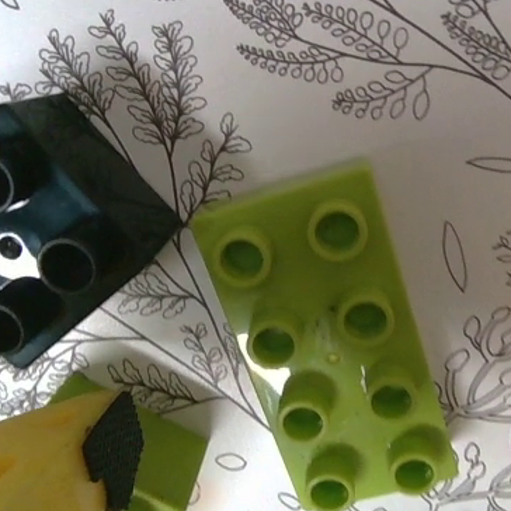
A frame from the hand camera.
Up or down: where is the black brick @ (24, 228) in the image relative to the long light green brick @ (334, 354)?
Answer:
up
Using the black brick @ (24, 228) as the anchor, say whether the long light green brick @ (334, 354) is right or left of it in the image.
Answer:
right
